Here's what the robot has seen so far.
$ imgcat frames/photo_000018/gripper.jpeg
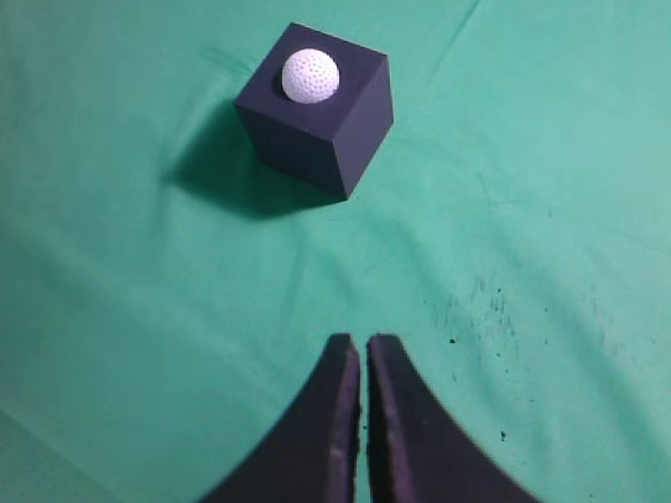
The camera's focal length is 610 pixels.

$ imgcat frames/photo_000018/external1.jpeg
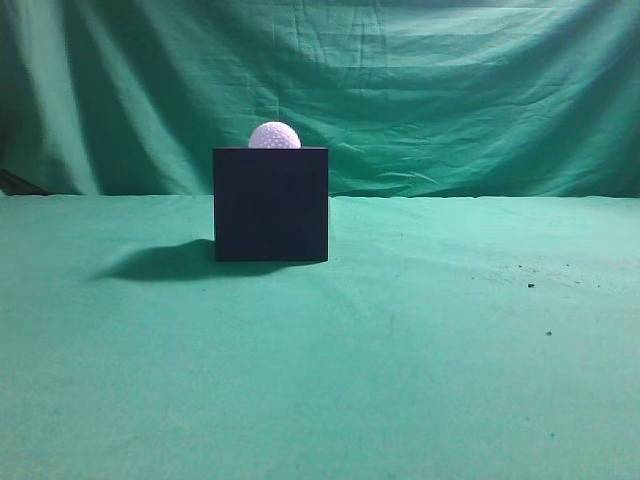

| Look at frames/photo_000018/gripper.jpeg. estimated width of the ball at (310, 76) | 4cm |
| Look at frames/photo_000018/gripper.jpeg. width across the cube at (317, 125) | 11cm |
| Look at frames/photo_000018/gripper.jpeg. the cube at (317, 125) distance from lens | 40cm |
